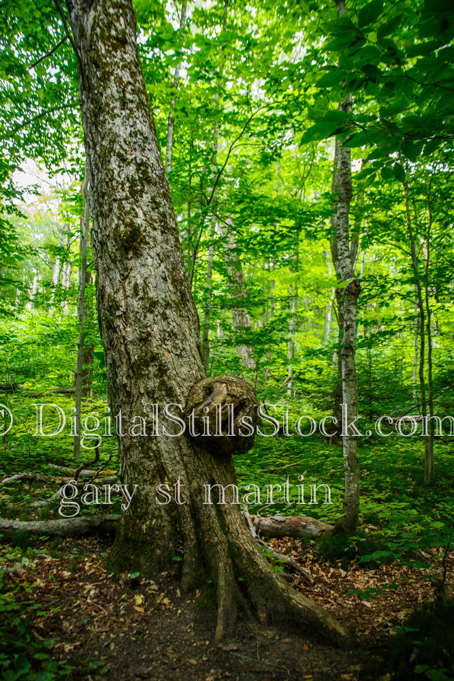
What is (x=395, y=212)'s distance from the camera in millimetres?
6691

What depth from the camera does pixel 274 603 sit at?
226 cm

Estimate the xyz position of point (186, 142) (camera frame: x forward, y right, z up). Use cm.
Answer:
(644, -81, 393)

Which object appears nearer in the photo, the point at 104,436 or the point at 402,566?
the point at 402,566

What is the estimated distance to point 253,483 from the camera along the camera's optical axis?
4.50 m

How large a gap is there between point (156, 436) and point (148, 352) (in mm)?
652

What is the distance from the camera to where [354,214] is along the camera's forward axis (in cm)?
550

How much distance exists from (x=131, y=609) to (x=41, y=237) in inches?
1478

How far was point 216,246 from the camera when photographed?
640 centimetres

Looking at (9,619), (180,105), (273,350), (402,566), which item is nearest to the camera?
(9,619)

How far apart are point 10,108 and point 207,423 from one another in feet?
24.0

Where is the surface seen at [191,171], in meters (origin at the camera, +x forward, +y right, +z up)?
(5.62, -0.61, 2.92)

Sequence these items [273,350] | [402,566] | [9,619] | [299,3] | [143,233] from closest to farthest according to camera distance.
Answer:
[9,619] → [143,233] → [402,566] → [299,3] → [273,350]

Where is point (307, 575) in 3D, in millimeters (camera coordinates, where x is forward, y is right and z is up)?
(2986, 740, -2159)

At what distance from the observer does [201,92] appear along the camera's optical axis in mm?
5230

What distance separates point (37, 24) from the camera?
5109 millimetres

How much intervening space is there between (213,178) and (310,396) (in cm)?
616

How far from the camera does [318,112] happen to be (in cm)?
146

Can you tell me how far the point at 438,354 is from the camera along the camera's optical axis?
11477 mm

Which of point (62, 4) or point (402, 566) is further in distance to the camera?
point (62, 4)

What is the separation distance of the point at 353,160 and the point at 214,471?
8.45 m

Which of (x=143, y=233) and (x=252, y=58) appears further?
(x=252, y=58)

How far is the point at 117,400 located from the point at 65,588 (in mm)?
1401
